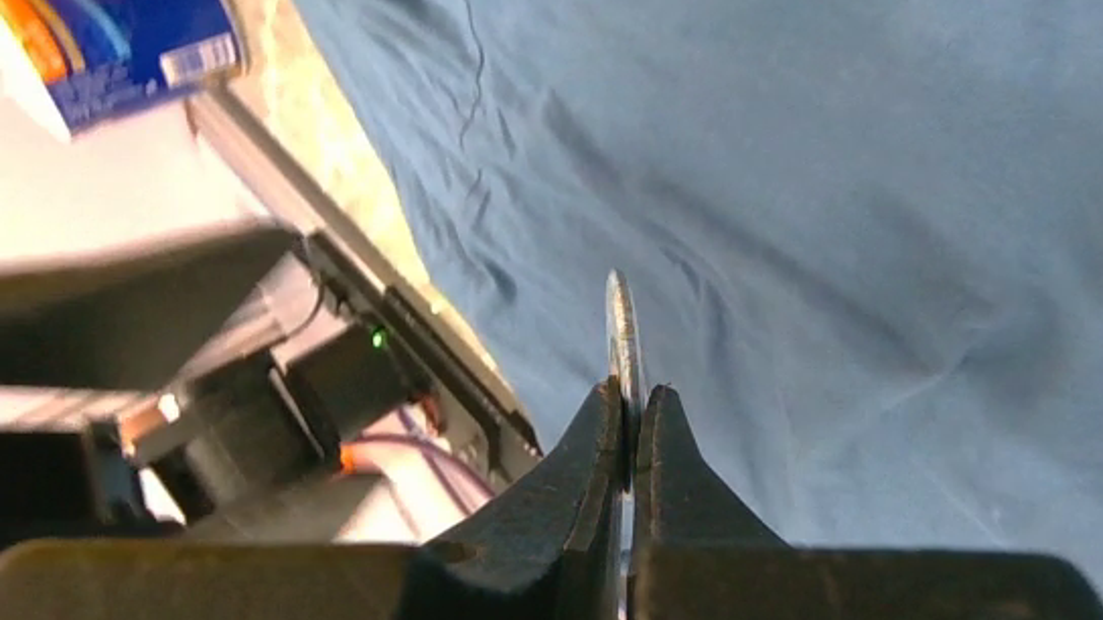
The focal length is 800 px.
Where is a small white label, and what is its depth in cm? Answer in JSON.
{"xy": [191, 63], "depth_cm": 44.8}
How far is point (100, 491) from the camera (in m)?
0.220
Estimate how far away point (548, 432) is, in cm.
38.8
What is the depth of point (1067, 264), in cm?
15.6
